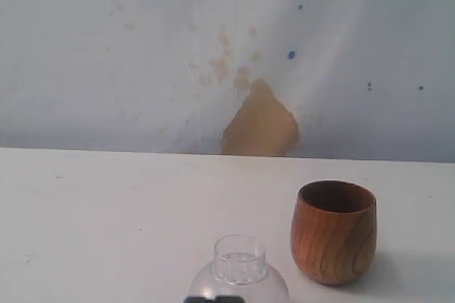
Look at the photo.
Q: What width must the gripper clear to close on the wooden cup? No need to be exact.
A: 71 millimeters
